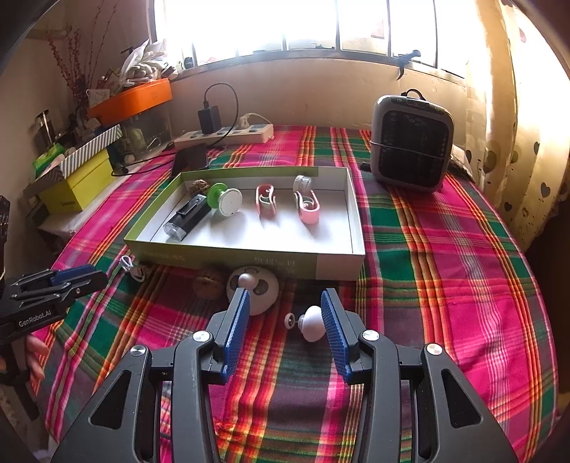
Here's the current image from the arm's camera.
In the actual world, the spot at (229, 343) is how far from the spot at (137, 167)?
56.7 cm
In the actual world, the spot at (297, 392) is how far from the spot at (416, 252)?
17.4 cm
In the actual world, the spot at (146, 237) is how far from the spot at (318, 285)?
20.7 cm
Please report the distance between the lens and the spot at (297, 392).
12.1 cm
